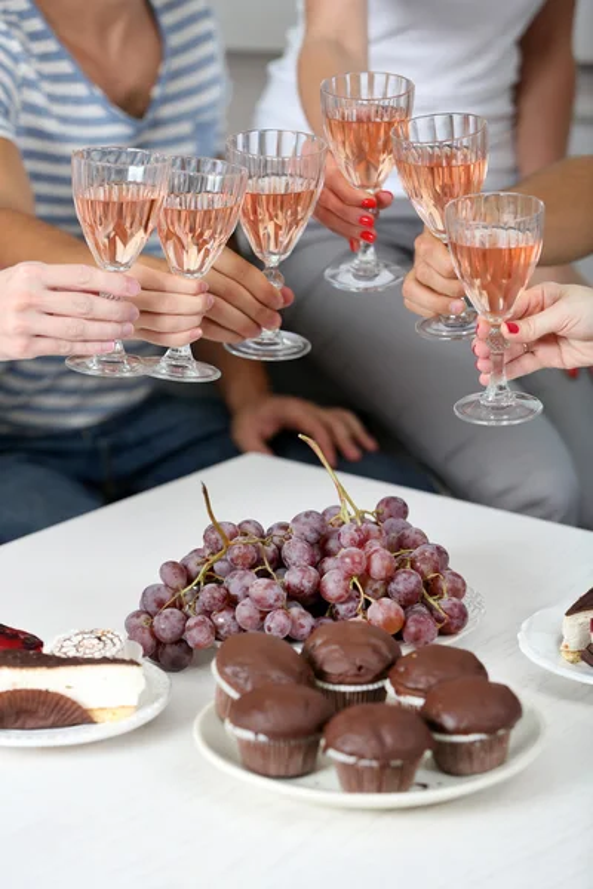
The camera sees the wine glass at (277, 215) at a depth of 1.6 metres.
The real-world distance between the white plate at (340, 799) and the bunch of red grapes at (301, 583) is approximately 0.2 metres.
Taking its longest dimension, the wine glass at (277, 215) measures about 0.2 metres.
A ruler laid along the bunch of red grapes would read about 0.2 metres.
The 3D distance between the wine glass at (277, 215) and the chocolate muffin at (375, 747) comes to 0.5 metres.
